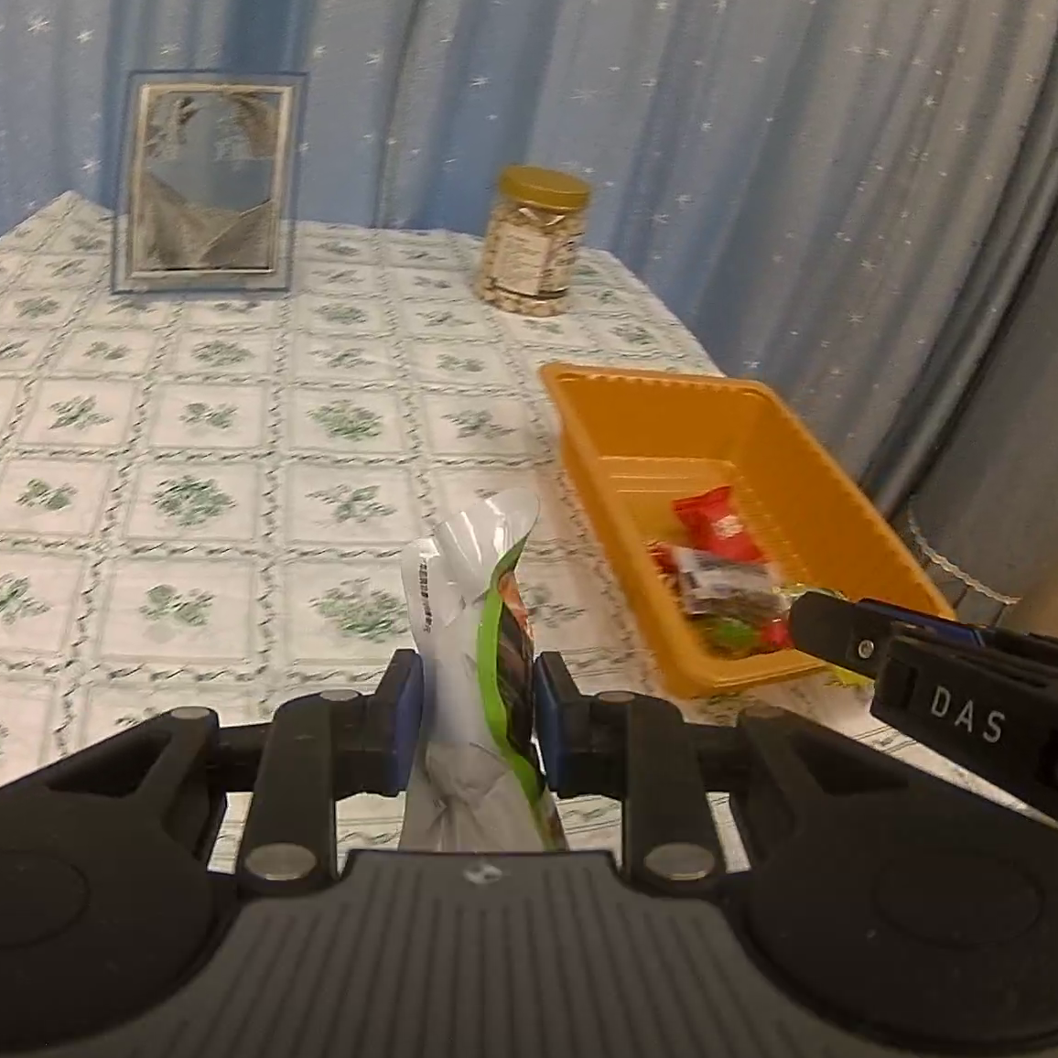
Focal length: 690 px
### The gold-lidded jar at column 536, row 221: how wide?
I'd put it at 9.4 cm.

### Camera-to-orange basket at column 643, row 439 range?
Maybe 52.3 cm.

